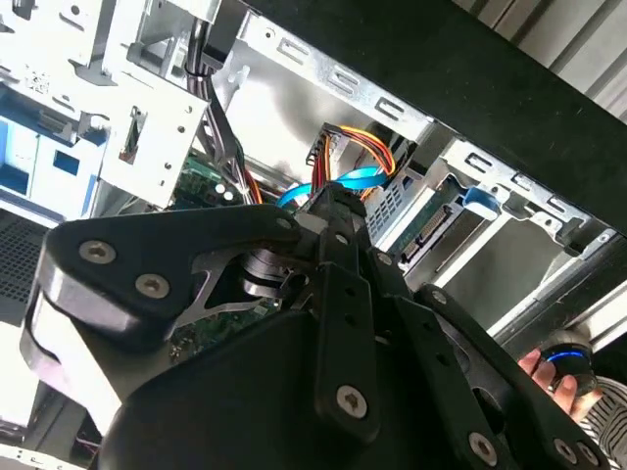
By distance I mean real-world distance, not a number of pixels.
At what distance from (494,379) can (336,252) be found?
0.173 feet

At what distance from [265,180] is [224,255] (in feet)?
0.876

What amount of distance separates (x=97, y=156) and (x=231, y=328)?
30.8 centimetres

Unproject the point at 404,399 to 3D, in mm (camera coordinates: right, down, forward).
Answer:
(19, 34, 78)

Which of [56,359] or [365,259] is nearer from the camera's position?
[56,359]

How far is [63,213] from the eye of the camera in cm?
18.9

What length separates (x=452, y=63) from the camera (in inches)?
5.55

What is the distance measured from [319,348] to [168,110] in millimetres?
136

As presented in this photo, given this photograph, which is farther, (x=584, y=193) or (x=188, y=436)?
(x=584, y=193)

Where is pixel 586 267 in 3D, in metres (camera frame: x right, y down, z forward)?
(0.138, 0.017, 0.193)

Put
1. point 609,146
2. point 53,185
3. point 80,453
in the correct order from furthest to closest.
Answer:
point 80,453
point 53,185
point 609,146

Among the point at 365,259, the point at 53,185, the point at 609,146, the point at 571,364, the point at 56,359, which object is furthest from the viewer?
the point at 571,364

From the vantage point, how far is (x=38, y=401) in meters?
0.317

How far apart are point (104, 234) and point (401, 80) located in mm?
116

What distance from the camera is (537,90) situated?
145 mm

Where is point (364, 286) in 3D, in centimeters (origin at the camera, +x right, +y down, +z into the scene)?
(1.3, 1.3, 9.7)

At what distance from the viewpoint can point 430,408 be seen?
0.240ft

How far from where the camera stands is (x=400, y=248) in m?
0.221

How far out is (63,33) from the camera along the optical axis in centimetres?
15.2

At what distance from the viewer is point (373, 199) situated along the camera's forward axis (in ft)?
0.885

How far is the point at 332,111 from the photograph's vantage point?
32.5cm

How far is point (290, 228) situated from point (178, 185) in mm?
267

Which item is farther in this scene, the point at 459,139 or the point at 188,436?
the point at 459,139
